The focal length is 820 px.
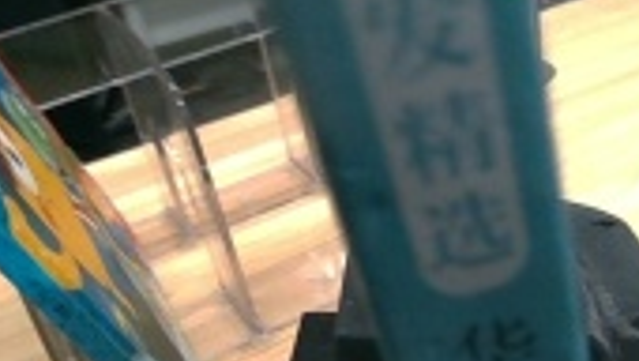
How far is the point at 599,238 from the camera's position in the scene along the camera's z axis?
0.099m

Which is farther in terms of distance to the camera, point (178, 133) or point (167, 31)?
point (167, 31)

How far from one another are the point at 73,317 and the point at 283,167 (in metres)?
0.276

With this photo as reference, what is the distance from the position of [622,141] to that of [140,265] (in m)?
0.276

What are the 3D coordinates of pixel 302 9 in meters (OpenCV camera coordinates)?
(-0.001, -0.009, 0.045)

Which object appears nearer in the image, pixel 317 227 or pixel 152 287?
pixel 152 287

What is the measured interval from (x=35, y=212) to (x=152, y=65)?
106 mm

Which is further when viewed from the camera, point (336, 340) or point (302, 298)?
point (302, 298)

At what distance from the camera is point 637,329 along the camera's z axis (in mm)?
79

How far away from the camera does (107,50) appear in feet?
1.418

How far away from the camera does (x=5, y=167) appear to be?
25.9 centimetres

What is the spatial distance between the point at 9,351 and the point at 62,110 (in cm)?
142.3

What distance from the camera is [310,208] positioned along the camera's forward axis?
45.9 centimetres

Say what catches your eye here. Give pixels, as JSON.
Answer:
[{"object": "clear acrylic stand", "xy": [171, 92]}]

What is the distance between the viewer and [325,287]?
1.290 ft

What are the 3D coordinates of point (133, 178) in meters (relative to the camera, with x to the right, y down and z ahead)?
(-0.116, 0.000, 0.532)

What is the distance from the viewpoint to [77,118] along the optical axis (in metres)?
1.763

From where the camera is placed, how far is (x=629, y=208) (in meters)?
0.404
